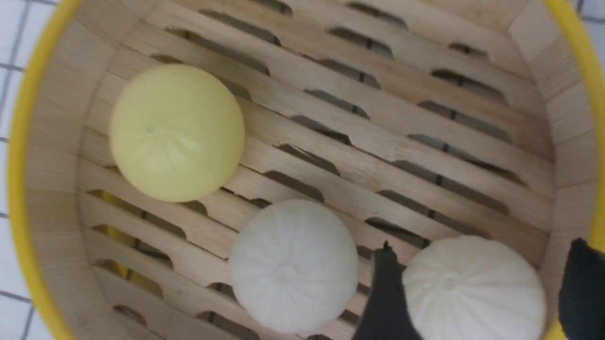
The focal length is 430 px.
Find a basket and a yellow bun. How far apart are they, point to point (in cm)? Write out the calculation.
Basket: at (423, 109), depth ≈ 19.0 cm
Yellow bun: at (177, 137), depth ≈ 17.0 cm
Gap across the image ≈ 10.3 cm
Depth gap = 19.0 − 17.0 = 2.0 cm
Total distance = √(gap across the image² + depth gap²) = √(10.3² + 2.0²) = 10.5 cm
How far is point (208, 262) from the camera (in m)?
0.200
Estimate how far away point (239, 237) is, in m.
0.176
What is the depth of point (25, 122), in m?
0.173
